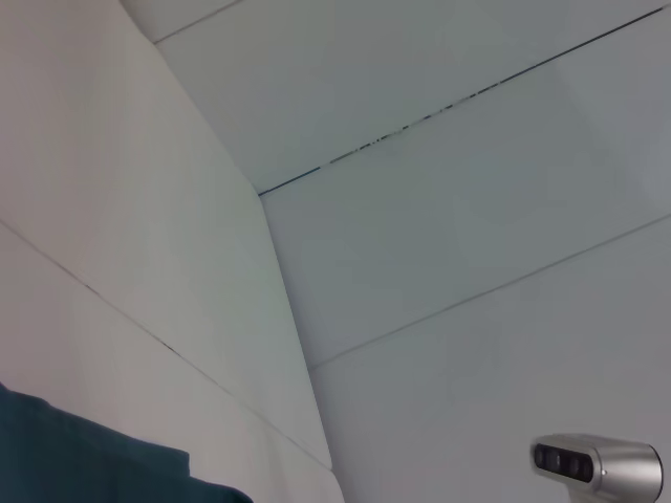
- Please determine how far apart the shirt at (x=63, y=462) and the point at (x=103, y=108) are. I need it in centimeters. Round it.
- ~43 centimeters
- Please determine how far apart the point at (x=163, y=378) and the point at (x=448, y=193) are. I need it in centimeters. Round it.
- ~75 centimeters
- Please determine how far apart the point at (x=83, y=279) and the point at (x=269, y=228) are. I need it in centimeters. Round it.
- ~79 centimeters
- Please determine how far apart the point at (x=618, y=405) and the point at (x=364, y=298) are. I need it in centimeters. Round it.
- ~43 centimeters
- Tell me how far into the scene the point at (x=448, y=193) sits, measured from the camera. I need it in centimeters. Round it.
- ~116 centimeters
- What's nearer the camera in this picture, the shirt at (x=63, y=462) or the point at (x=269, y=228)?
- The shirt at (x=63, y=462)
